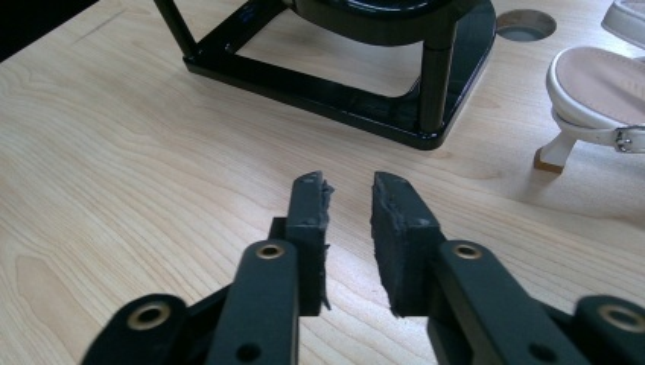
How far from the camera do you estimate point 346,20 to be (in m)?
0.162

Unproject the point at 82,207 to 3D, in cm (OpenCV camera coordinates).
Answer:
(-18.9, 2.0, 26.0)

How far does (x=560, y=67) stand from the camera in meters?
0.160

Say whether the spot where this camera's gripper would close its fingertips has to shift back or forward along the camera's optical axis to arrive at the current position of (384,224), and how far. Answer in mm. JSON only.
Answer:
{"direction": "back", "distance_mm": 21}

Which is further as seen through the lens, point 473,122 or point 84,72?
point 84,72

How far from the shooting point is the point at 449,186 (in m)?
0.213

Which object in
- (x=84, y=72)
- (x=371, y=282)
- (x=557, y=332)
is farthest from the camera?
(x=84, y=72)

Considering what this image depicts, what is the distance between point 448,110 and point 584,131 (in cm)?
9.0

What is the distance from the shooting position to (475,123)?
0.237 metres

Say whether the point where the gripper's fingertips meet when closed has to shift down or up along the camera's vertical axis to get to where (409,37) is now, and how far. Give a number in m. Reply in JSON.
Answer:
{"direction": "up", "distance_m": 0.077}

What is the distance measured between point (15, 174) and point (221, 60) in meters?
0.214

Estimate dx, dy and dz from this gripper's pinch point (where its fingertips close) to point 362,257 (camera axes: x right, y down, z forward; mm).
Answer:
(16, 38, 84)

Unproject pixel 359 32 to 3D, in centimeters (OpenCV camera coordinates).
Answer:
(1.9, -7.4, 16.4)

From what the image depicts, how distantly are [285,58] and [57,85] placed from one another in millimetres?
270

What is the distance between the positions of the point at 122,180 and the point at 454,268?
279 mm

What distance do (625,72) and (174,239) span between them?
27.5 cm

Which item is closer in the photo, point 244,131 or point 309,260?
point 309,260

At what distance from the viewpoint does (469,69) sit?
252 millimetres

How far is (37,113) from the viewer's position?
0.349 meters

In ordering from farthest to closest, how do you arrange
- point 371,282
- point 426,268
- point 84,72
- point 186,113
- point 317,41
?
1. point 84,72
2. point 317,41
3. point 186,113
4. point 371,282
5. point 426,268

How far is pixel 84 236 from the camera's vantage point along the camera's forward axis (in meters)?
0.244

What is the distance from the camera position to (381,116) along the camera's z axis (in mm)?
241

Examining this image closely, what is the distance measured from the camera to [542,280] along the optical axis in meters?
0.172

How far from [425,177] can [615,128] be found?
0.099m

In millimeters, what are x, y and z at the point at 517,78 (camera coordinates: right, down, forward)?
(152, -81, 255)

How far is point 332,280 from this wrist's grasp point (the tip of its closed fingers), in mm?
95
